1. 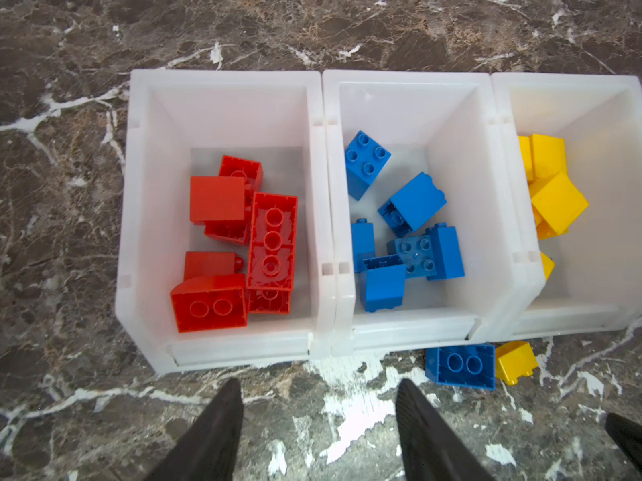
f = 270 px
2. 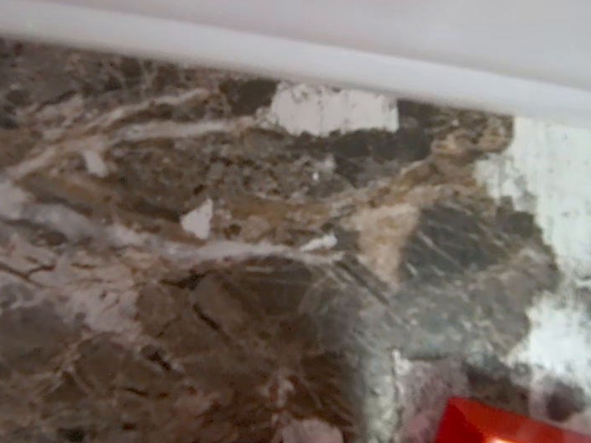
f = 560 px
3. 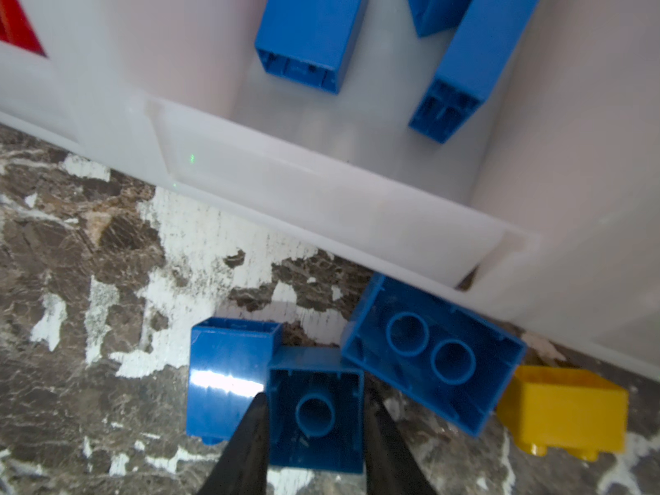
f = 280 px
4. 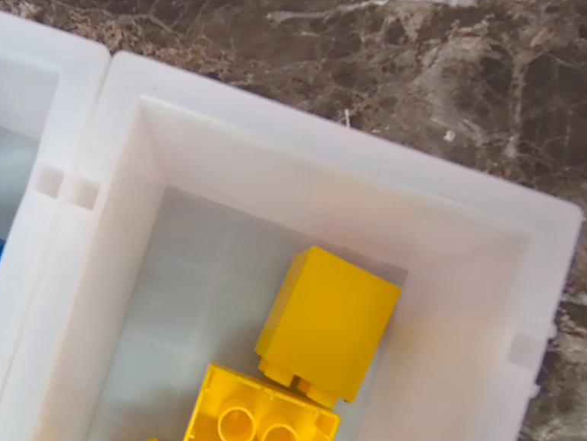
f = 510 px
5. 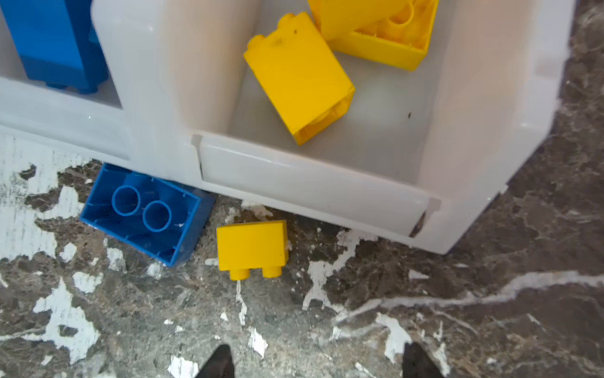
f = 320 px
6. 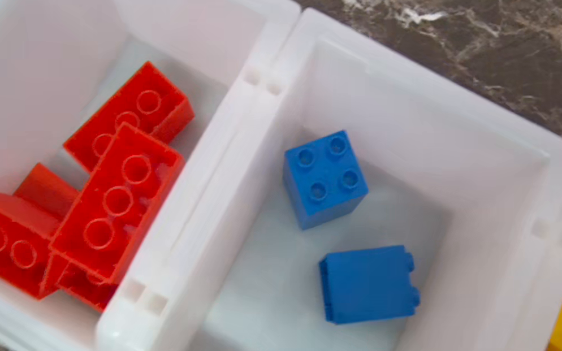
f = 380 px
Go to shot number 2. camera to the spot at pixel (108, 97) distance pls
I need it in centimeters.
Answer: 9.6 centimeters
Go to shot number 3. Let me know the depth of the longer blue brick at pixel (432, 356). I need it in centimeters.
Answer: 9.0 centimeters
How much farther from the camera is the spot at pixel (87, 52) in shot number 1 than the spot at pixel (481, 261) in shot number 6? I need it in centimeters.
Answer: 9.4 centimeters
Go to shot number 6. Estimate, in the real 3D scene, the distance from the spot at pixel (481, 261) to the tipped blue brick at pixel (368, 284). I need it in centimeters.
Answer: 4.8 centimeters
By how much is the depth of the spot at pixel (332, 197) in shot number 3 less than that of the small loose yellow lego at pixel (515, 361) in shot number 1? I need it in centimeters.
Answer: 15.5 centimeters
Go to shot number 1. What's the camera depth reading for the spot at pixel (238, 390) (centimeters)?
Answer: 9.0 centimeters
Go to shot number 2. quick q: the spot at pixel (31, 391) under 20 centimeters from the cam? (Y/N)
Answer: Y
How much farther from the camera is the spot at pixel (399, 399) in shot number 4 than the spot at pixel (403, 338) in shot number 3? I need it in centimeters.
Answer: 7.8 centimeters
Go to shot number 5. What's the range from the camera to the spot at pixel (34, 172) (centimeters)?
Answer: 17.5 centimeters
